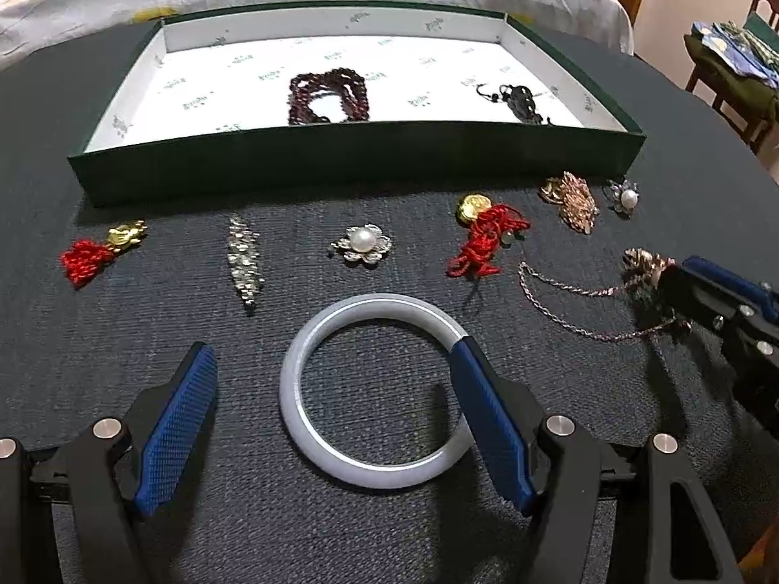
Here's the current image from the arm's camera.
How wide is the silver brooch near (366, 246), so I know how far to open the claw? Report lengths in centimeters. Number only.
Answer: 2.0
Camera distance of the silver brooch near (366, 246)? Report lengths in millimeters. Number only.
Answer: 161
